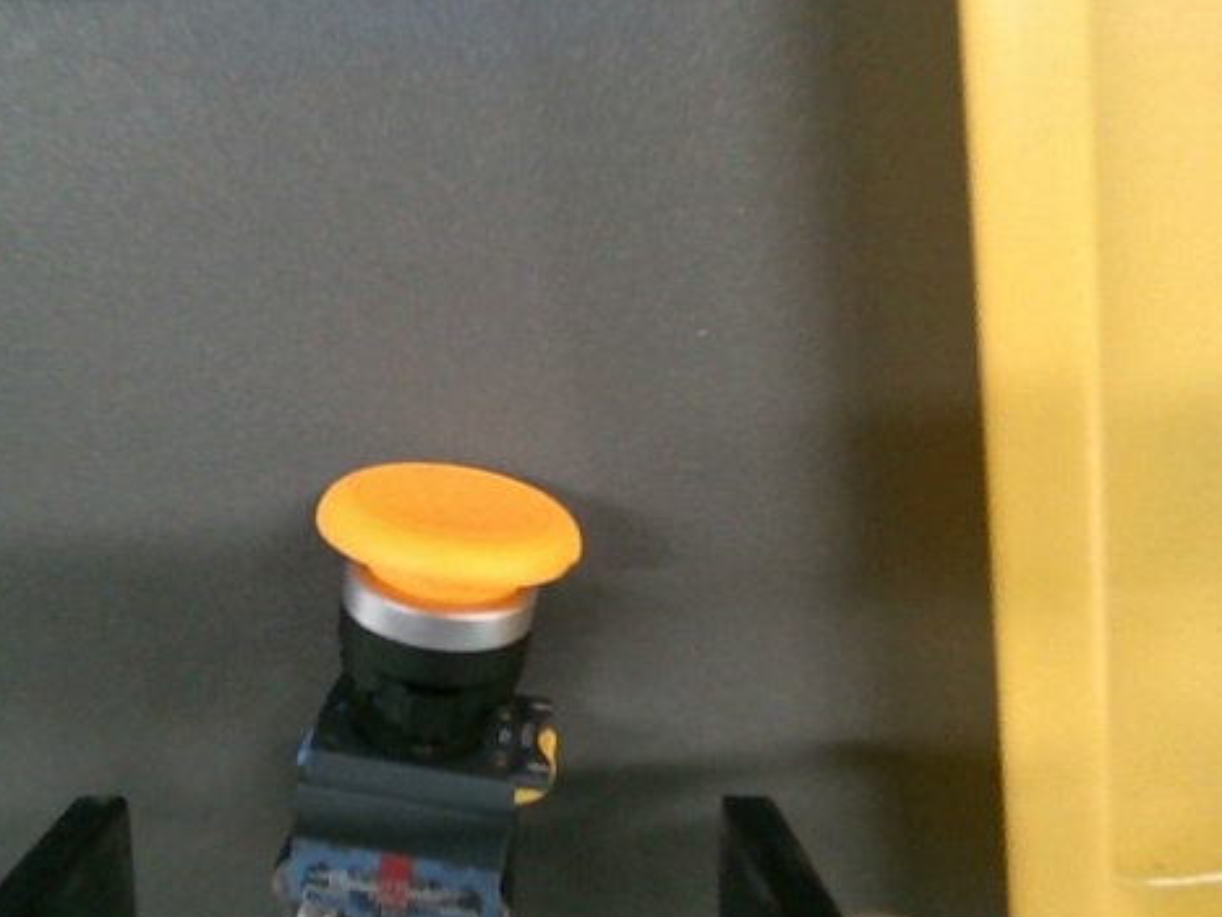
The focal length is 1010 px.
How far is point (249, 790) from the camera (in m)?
0.186
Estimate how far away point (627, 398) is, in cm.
16.5
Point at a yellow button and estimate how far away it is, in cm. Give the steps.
Location: (450, 536)
Endpoints: (325, 536), (580, 536)
Size in the image = 580 − 325 = 255 px
Real size ≈ 4.0 cm
Depth = focal length × real size ÷ size in the image = 1010 × 4.0 ÷ 255 = 15.8 cm
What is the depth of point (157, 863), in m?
0.191
